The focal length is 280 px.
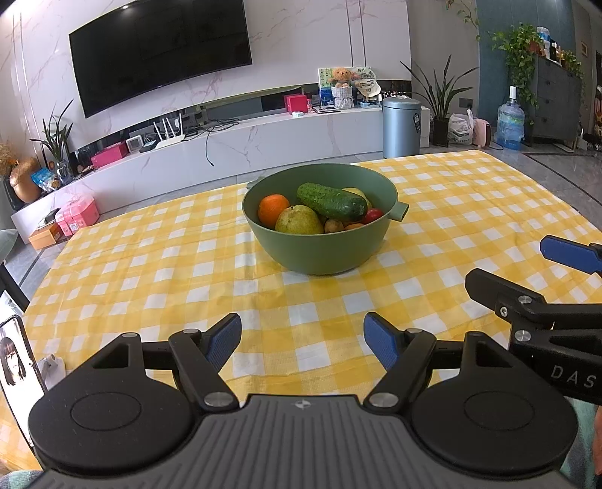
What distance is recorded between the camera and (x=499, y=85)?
5.887ft

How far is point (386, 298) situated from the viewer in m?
0.301

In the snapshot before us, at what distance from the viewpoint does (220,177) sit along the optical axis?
169.5 cm

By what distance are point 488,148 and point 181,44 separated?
7.888ft

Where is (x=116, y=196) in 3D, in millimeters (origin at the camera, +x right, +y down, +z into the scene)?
(-1262, -372, 1581)

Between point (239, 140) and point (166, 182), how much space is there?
0.543 metres

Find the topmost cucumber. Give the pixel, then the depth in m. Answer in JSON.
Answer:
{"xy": [331, 201], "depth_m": 0.309}

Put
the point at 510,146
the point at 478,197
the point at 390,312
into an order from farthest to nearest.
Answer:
the point at 510,146 → the point at 478,197 → the point at 390,312

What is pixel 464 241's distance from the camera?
36.2 centimetres

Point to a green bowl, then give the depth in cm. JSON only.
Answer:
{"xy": [320, 252], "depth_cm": 29.0}

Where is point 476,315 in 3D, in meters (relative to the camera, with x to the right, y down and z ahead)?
(0.193, 0.070, 0.261)

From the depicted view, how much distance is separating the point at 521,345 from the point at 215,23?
192.1 cm

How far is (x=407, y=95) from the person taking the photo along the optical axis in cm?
181.8

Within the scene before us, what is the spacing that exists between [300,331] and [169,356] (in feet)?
0.671

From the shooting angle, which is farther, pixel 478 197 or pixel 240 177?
pixel 240 177

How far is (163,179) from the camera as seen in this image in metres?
1.606

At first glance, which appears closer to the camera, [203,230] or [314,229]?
[314,229]

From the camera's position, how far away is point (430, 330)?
25.9cm

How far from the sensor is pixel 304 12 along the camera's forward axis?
1350 mm
